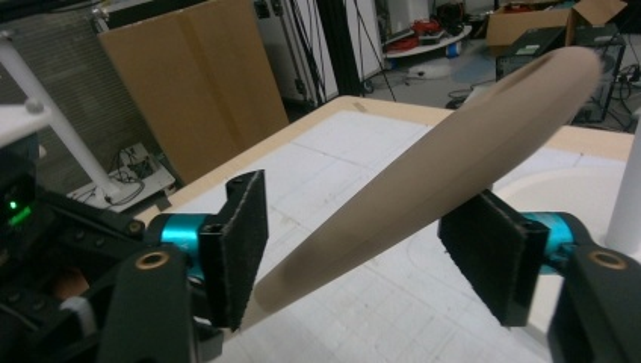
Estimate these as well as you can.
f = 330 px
* **point (111, 220) camera depth (centimeters):** 16.8
* **spatial distance point (111, 220) to point (77, 210) (centimeters):** 1.6
* **camera depth of point (548, 198) (centimeters):** 30.4
* **point (71, 147) distance from point (256, 167) (centimeters):** 179.5
* **3D distance between point (218, 185) and point (224, 65) (centimeters):** 140.6
* **point (224, 65) compared to point (256, 167), nearer:** point (256, 167)
* **point (77, 210) depth value (centimeters):** 16.5
* **point (71, 147) distance from viewpoint (centimeters):** 179.8
